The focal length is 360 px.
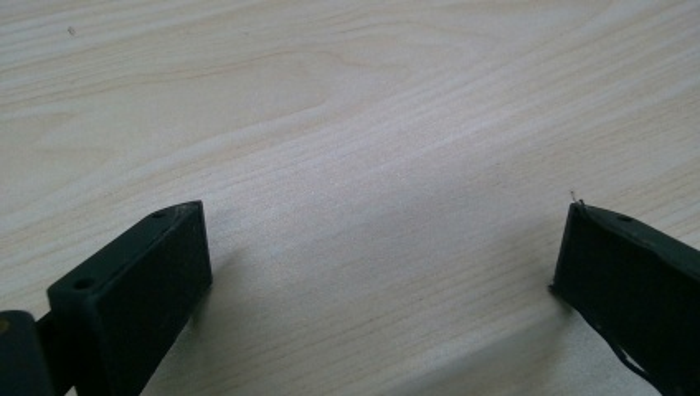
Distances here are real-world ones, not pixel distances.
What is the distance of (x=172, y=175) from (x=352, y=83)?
71 mm

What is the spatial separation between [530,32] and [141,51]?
0.157 meters

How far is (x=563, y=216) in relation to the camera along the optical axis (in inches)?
4.30

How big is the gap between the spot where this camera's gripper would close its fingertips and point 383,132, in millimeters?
32

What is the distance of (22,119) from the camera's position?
0.417ft

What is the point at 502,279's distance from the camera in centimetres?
10.0

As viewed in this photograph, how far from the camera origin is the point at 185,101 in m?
0.130

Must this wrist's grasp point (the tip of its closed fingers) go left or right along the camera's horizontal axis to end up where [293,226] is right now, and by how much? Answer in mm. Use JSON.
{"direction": "left", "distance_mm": 27}

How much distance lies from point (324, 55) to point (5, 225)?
119mm

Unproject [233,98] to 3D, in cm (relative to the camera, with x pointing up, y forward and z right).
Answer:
(3.7, 13.1, -4.3)

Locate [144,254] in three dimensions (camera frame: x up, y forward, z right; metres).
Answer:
(-0.010, 0.065, -0.037)

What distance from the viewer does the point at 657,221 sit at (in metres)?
0.108

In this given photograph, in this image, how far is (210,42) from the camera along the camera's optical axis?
14.4 cm

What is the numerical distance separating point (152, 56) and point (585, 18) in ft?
0.580

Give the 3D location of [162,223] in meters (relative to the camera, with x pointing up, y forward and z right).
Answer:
(-0.005, 0.074, -0.039)

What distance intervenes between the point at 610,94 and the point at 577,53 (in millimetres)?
22

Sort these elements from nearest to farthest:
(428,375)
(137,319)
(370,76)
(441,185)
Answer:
1. (137,319)
2. (428,375)
3. (441,185)
4. (370,76)

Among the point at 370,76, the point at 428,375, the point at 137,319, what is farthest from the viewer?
the point at 370,76

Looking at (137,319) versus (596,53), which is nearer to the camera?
(137,319)

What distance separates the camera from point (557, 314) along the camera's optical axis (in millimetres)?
96

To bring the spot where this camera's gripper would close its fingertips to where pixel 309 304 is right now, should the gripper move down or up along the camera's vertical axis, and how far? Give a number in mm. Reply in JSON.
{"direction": "down", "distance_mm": 22}

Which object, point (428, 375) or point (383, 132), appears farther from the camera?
point (383, 132)

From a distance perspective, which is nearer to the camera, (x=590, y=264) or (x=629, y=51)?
(x=590, y=264)

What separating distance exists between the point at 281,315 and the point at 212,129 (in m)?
0.069

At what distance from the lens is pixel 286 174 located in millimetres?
117

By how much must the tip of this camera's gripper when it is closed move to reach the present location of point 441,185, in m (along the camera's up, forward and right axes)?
(0.011, 0.000, 0.019)

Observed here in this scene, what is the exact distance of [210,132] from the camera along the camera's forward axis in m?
0.124
